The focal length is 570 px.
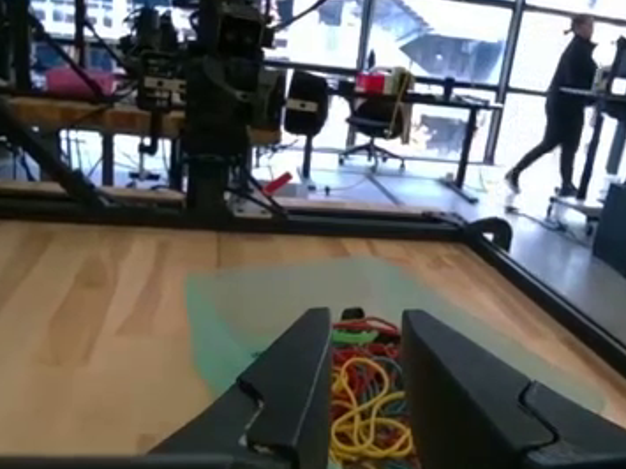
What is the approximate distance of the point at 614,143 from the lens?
13.454ft

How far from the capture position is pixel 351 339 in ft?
1.419

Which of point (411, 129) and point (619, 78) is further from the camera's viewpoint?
point (411, 129)

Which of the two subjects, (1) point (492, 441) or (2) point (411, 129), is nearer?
(1) point (492, 441)

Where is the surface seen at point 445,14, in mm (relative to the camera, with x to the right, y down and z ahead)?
(1066, -1763, 4610)

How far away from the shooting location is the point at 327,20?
14.905 ft

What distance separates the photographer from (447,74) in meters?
4.737

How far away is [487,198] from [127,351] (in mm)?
4244

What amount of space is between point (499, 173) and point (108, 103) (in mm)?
3837

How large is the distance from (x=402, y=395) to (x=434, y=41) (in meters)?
4.675

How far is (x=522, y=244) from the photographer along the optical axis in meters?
3.734

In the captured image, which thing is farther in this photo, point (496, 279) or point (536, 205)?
point (536, 205)

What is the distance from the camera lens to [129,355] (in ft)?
1.469

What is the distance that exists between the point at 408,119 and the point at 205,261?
12.843 feet

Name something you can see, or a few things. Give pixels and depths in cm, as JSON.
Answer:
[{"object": "person", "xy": [573, 76], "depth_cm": 430.1}]

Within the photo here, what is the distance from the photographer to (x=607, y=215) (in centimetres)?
353.4

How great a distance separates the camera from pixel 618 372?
0.501 metres

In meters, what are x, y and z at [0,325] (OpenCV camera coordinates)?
(-0.254, 0.074, 0.470)
